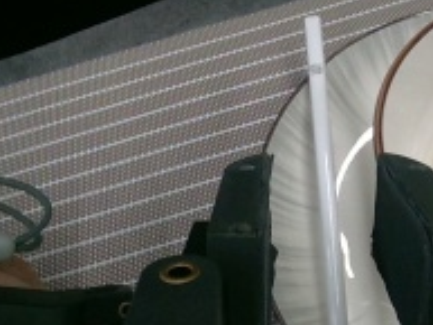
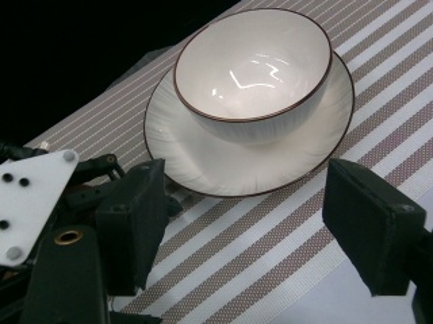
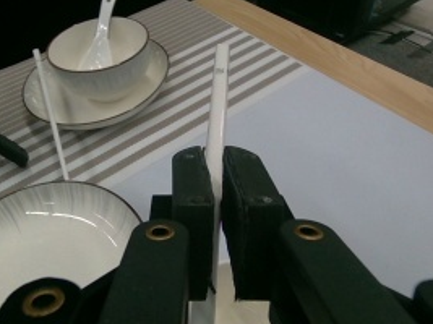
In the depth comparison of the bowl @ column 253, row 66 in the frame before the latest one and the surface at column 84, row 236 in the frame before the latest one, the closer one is the surface at column 84, row 236 in the frame before the latest one.
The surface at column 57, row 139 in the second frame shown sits 13.3 inches from the camera.
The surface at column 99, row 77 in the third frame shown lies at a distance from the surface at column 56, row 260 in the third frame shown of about 7.2 inches.
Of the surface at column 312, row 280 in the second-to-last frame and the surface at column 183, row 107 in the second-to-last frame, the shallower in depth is the surface at column 312, row 280 in the second-to-last frame.
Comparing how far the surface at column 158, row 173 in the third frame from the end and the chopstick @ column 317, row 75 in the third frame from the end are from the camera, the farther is the surface at column 158, row 173 in the third frame from the end.
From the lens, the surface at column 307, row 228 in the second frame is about 8.5 inches away.
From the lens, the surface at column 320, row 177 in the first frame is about 7.5 inches away.
